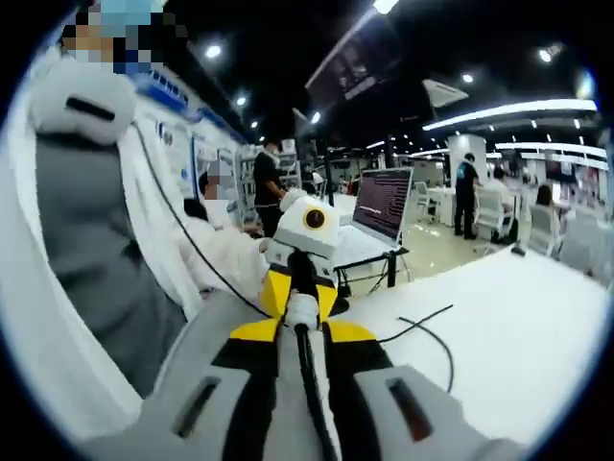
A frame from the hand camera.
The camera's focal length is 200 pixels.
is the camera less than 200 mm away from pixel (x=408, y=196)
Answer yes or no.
No
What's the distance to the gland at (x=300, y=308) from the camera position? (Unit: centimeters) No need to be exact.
Maybe 13 cm.
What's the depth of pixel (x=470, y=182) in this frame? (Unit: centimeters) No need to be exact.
About 239 cm from the camera.
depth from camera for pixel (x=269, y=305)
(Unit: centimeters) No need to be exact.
It's about 14 cm away.
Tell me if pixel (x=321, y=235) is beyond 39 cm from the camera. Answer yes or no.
No
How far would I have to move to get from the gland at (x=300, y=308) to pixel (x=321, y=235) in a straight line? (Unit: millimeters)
roughly 121 mm
